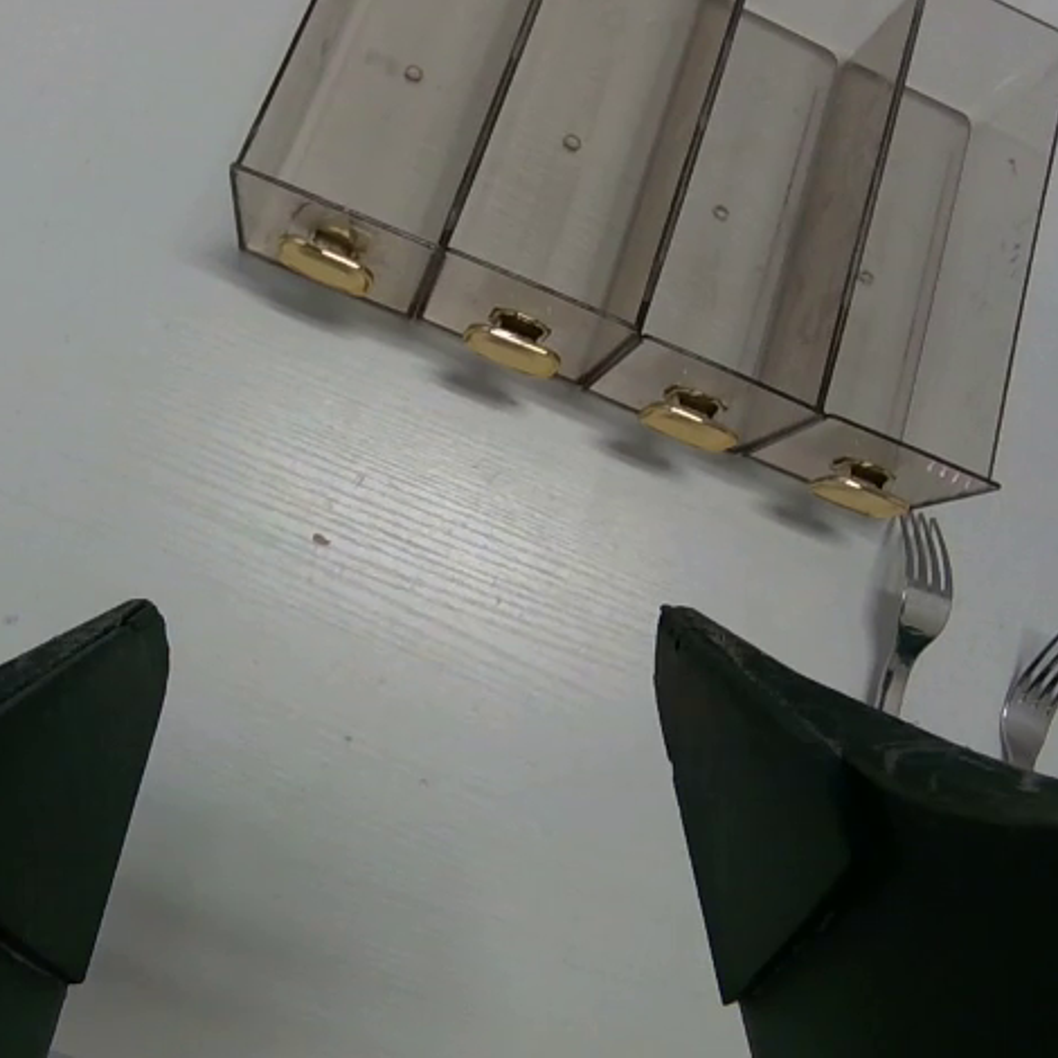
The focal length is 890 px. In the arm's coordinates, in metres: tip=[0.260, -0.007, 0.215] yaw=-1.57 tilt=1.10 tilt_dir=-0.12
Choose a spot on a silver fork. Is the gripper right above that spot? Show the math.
Silver fork: pixel (1036, 692)
Going straight down, the gripper lands at: (307, 672)
Gap right in the picture ≈ 0.335 m
Gap up in the picture ≈ -0.006 m
Picture right, in the arm's axes = (cos(yaw), sin(yaw)) = (cos(-1.57), sin(-1.57)) = (0.001, -1.000)
Picture up, in the arm's axes = (-sin(yaw), cos(yaw)) = (1.000, 0.001)
Move = gap right × picture right + gap up × picture up = 0.335 × (0.001, -1.000) + (-0.006) × (1.000, 0.001) = (-0.006, -0.335) m
Goal = tip + move = (0.260, -0.007) + (-0.006, -0.335) = (0.254, -0.342) m
Distance to move = √((-0.006)² + (-0.335)²) = 0.335 m
Lined up (within 0.02 m)? 0.335 ≥ 0.02, so no
